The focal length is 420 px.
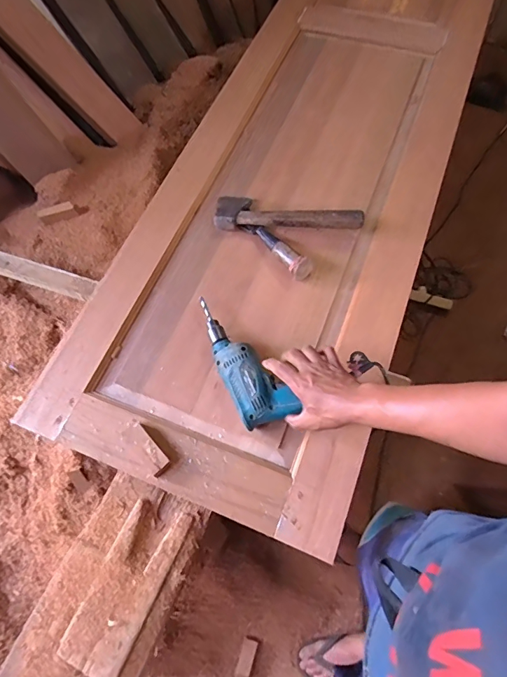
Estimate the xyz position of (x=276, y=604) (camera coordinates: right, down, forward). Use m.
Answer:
(0.067, 0.761, 1.217)

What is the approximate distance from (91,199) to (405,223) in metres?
0.768

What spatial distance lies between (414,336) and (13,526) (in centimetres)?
147.1

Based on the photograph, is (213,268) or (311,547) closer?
(311,547)

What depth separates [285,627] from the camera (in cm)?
121.3

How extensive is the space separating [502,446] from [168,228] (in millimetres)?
732

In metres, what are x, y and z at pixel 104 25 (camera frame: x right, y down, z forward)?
(-0.401, -0.843, 1.145)

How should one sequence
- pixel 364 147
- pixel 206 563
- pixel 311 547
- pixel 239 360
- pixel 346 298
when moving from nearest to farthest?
pixel 311 547, pixel 239 360, pixel 346 298, pixel 364 147, pixel 206 563

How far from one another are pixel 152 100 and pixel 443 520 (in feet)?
4.262

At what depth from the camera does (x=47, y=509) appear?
3.528 feet

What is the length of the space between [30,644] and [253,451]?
0.459m

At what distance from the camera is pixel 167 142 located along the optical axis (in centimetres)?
117.7

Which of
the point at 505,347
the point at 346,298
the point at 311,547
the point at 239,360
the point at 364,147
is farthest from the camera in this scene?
the point at 505,347

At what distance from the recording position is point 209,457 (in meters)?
0.716

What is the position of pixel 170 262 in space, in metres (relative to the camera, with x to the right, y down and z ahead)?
(-0.176, -0.161, 0.903)

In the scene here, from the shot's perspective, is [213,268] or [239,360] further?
[213,268]

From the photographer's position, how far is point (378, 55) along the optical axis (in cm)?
109.3

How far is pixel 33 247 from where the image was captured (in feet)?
3.533

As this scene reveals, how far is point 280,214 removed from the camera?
2.905ft

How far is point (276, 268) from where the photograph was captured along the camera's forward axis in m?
0.865

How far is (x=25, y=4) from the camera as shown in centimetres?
97.4

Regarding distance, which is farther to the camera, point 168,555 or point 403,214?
point 403,214

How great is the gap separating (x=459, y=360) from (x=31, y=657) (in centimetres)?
157.3
